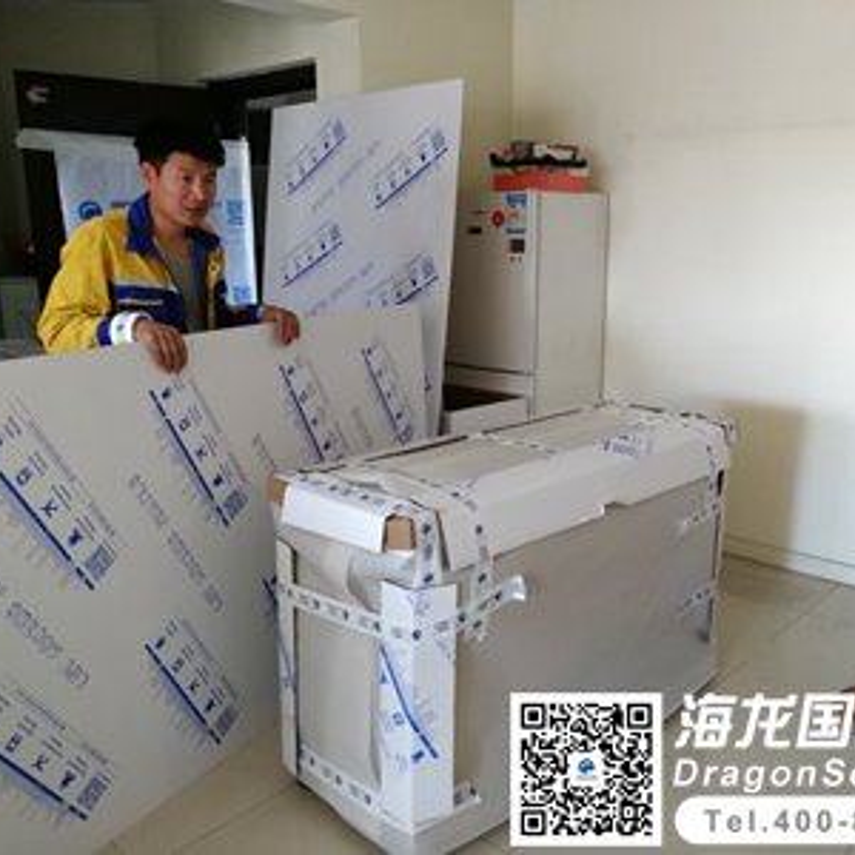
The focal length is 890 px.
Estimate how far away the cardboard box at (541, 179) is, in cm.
403.0
